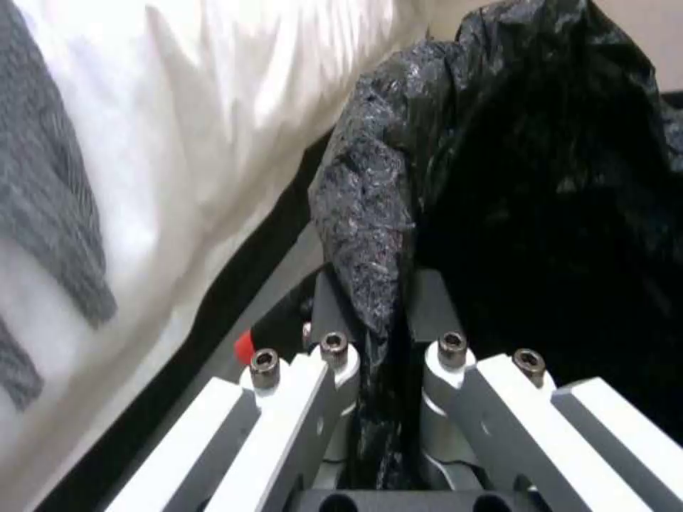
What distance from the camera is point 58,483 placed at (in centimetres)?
25.3

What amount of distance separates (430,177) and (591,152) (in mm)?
94

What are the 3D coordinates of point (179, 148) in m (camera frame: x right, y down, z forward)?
(-0.146, -0.075, 0.311)

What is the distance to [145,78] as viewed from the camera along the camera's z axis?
0.928 ft

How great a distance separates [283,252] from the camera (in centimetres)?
57.9

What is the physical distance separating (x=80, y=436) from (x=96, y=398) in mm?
23

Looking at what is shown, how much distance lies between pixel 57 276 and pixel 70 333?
2.9 centimetres

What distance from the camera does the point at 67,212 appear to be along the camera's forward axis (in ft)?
0.75

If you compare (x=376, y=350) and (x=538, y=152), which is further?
(x=538, y=152)

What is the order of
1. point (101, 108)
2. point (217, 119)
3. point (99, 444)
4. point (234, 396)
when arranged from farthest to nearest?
point (217, 119), point (99, 444), point (101, 108), point (234, 396)

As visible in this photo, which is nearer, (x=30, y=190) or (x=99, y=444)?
(x=30, y=190)

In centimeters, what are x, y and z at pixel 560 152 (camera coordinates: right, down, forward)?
(10.8, -4.0, 17.2)

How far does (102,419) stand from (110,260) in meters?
0.10

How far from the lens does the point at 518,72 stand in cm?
15.5

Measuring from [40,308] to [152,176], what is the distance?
4.18 inches

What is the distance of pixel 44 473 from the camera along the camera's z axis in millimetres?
234

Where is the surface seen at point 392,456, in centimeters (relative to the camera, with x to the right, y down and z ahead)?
(1.5, 4.4, 10.5)

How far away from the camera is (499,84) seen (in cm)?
15.3

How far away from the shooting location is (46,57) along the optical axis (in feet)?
0.75

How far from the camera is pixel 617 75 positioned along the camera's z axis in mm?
156

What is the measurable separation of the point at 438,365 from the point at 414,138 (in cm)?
6.1

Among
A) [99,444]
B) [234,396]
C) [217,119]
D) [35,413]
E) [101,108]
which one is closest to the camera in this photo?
[234,396]

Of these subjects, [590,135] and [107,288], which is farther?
[107,288]
